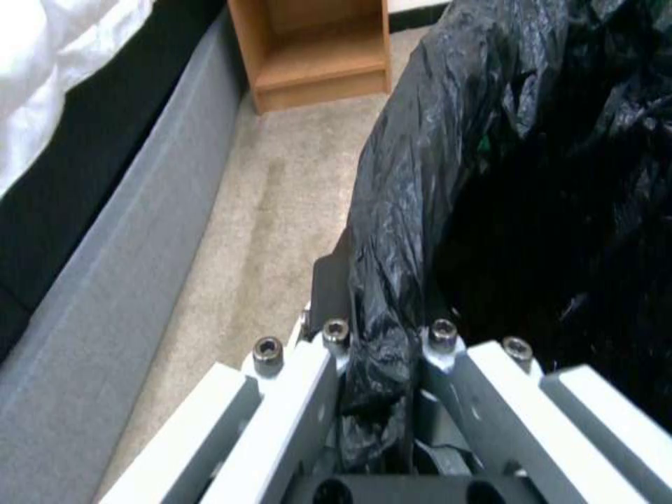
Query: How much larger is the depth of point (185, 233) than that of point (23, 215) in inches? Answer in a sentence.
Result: The depth of point (185, 233) minus the depth of point (23, 215) comes out to 10.9 in.
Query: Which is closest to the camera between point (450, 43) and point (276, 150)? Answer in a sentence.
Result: Between point (450, 43) and point (276, 150), the one closer to the camera is point (450, 43).
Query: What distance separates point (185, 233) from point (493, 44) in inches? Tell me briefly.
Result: Point (185, 233) and point (493, 44) sit about 27.3 in from each other.
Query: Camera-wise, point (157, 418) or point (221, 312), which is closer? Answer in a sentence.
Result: In the comparison between point (157, 418) and point (221, 312), the closer to the camera is point (157, 418).
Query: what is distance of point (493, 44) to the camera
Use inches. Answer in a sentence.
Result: Relative to the camera, point (493, 44) sits at a depth of 4.8 in.
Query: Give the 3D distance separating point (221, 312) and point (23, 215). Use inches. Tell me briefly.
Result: Straight-line distance, point (221, 312) to point (23, 215): 12.0 in.
